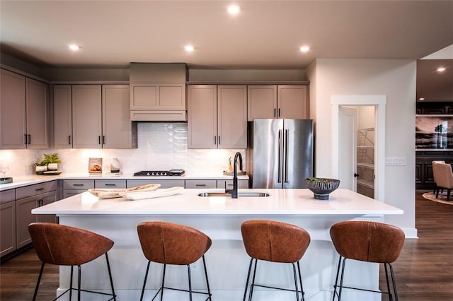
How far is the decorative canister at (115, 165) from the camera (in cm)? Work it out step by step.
Edge pixels: (115, 157), (115, 172)
True size: about 24.3 cm
Size in the image = 172 - 157 = 15 px
Focal length: about 280 px
Depth = focal length * true size / size in the image = 280 * 24.3 / 15 = 453.6 cm
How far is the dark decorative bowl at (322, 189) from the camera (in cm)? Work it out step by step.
Edge pixels: (305, 181), (339, 184)
True size: about 29.5 cm
Size in the image = sqrt((339 - 305)^2 + (184 - 181)^2) = 34 px
Depth = focal length * true size / size in the image = 280 * 29.5 / 34 = 242.9 cm
